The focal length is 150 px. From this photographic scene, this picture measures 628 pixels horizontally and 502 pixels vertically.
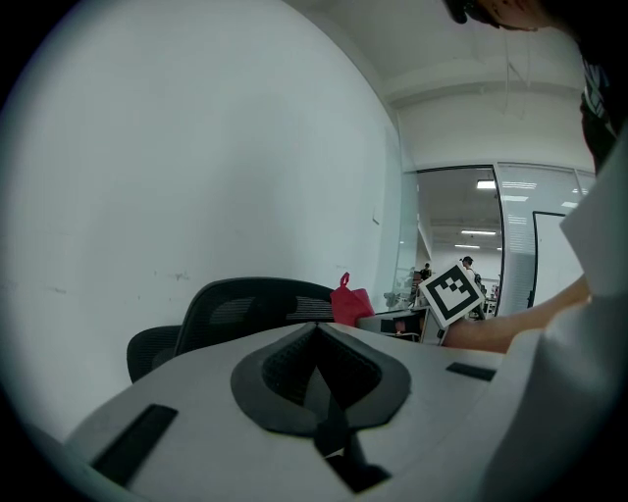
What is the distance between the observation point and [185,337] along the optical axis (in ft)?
0.418

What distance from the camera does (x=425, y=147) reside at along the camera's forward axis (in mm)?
1314

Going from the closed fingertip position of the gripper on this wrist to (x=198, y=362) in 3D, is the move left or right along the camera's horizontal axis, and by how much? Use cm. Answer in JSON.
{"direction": "left", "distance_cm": 6.3}

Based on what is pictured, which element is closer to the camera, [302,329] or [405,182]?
[302,329]

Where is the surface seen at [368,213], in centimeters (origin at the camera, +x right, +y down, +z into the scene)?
(27.5, -18.8, 70.9)

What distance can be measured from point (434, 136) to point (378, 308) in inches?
83.33

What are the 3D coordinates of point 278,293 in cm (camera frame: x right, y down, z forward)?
(-6.3, 7.7, 25.4)

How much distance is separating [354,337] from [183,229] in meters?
0.320

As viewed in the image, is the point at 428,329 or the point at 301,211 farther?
the point at 301,211

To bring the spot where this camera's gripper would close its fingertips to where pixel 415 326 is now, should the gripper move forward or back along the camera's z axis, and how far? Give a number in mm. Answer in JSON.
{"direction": "forward", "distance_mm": 57}

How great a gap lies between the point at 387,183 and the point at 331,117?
0.587 metres

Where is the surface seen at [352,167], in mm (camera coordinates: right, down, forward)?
(174, -374, 601)

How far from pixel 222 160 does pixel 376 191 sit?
2.491ft

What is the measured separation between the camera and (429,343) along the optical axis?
0.134 meters

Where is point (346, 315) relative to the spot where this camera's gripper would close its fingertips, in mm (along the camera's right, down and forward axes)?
(50, 61, 135)

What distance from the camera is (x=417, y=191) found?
4.548ft

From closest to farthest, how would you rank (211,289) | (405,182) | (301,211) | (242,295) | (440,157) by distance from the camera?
(211,289)
(242,295)
(301,211)
(405,182)
(440,157)

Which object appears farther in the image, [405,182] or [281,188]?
[405,182]

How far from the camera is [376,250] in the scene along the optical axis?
0.790 metres

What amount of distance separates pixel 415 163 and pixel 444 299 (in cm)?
193.8

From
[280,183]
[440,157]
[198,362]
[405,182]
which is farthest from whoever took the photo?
[440,157]

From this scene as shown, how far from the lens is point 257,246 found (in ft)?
1.100

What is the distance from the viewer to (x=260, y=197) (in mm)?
332

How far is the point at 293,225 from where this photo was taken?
405mm

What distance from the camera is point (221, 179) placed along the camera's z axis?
26.6 centimetres

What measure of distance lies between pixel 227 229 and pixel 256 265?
0.343 feet

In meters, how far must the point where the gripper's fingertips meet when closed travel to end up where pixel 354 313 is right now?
0.157
